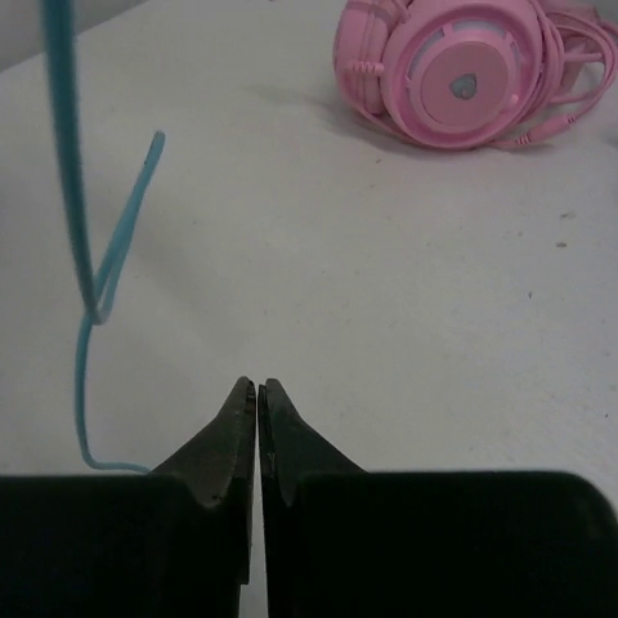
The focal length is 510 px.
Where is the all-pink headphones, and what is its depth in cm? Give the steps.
Location: (458, 71)
Edge pixels: (336, 74), (616, 74)
Apparent span = 616 - 336 = 280 px
Actual span: about 17.9 cm
Distance = focal length * actual span / apparent span = 510 * 17.9 / 280 = 32.6 cm
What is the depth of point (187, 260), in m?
0.343
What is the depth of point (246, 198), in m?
0.373
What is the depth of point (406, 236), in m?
0.330
